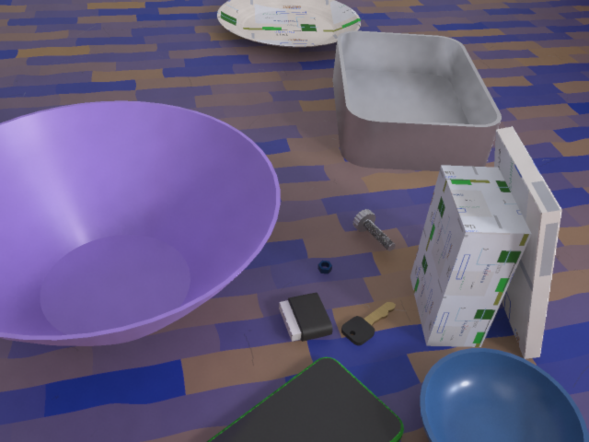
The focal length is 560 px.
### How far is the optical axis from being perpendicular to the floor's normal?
41 deg

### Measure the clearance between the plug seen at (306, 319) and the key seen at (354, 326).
0.008 m

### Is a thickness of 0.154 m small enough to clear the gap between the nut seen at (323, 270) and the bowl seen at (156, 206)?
nope

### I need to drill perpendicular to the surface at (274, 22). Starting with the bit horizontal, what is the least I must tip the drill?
90 deg

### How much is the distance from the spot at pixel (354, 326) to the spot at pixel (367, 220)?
0.106 m

